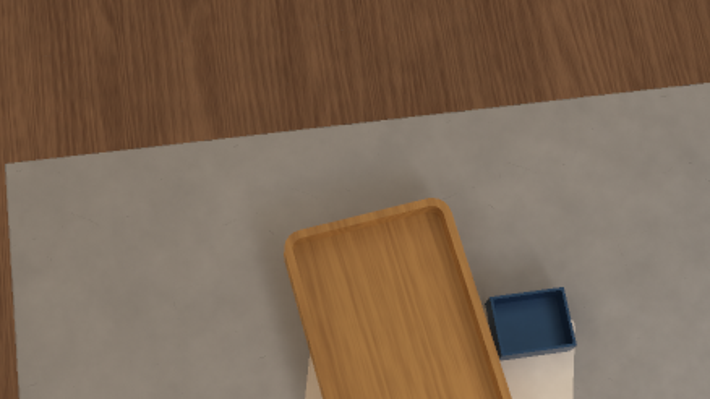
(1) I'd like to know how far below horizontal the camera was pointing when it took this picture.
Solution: approx. 69 deg
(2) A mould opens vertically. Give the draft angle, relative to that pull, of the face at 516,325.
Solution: approx. 90 deg
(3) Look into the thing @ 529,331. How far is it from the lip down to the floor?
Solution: approx. 1 in
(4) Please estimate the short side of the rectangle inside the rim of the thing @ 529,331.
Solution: approx. 2 in
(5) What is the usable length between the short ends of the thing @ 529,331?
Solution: approx. 3 in
